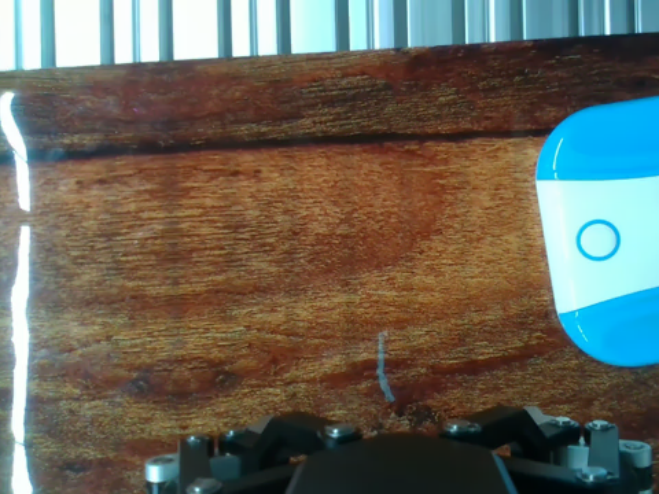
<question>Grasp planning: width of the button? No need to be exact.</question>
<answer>The button measures 1 inch across.</answer>
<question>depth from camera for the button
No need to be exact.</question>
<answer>From where the picture was taken, the button is about 16 inches away.</answer>
